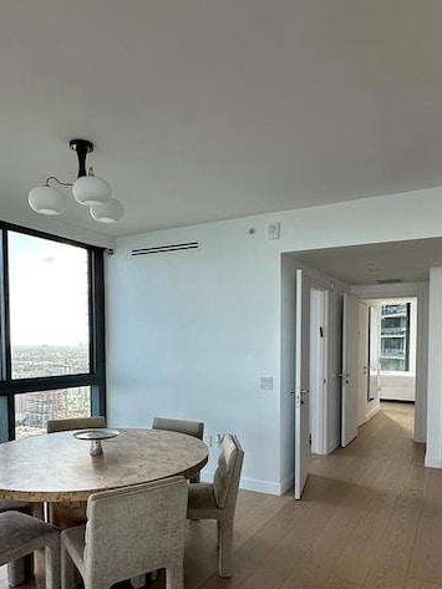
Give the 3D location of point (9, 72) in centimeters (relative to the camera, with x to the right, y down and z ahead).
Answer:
(-94, -96, 212)

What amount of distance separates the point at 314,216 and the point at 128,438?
2.50 meters

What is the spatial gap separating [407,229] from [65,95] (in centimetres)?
264

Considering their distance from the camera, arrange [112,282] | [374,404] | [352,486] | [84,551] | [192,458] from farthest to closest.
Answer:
[374,404] > [112,282] > [352,486] > [192,458] > [84,551]

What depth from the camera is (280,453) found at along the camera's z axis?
3911 mm

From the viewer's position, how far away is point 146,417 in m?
4.78

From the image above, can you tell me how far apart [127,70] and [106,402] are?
390 cm

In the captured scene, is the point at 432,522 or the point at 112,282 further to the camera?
the point at 112,282

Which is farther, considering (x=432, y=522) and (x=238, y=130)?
(x=432, y=522)

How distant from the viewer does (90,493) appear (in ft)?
6.24

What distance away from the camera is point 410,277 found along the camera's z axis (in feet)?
19.1

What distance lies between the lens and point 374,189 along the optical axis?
142 inches

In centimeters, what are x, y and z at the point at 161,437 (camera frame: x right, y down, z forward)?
(-43, 105, 299)

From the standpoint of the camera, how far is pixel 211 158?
3036 mm

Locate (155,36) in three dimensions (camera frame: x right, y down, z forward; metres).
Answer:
(-0.26, -0.99, 1.89)

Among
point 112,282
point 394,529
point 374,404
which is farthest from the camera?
point 374,404

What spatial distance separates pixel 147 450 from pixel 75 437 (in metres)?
0.55

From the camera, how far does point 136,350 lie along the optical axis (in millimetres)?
4930

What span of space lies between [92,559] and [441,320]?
4413 millimetres

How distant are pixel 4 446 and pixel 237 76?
2.58 meters

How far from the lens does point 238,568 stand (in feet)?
8.32

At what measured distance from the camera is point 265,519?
129 inches

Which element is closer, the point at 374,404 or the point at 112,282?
the point at 112,282
